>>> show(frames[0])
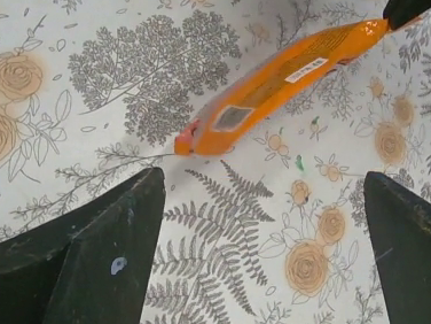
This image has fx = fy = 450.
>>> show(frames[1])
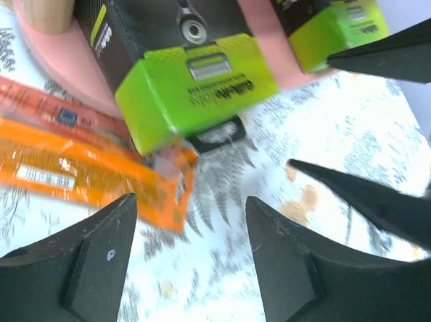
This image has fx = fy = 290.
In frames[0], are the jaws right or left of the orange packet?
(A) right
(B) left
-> (B) left
